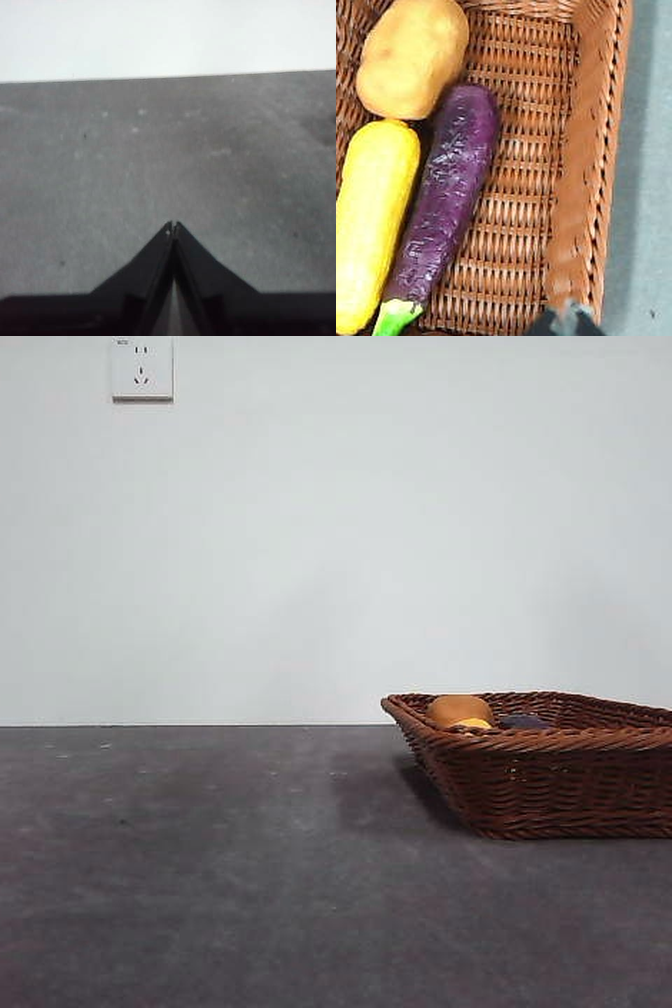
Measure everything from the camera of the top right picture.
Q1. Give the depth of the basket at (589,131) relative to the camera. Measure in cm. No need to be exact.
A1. 41 centimetres

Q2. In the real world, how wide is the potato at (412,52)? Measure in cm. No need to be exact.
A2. 6 centimetres

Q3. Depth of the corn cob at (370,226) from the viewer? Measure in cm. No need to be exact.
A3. 38 centimetres

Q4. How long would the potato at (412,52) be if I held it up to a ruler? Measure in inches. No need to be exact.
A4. 4 inches

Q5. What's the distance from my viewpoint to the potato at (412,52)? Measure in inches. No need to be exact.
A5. 16 inches

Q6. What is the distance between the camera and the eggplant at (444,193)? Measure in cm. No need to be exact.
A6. 39 centimetres

